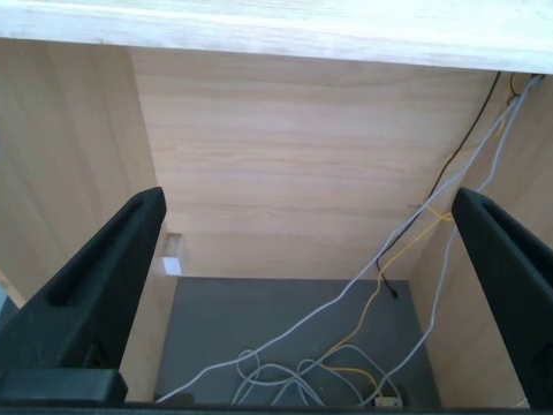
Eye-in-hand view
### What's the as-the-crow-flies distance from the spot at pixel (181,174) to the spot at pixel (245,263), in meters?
around 0.357 m

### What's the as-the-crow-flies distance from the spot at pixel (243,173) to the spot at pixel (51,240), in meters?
around 0.461 m

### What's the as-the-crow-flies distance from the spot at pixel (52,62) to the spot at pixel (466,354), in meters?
around 0.948 m

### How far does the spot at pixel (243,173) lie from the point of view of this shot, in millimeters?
around 843 mm

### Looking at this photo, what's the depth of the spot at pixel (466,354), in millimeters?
around 849 mm

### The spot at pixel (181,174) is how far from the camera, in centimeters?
around 84.1 cm

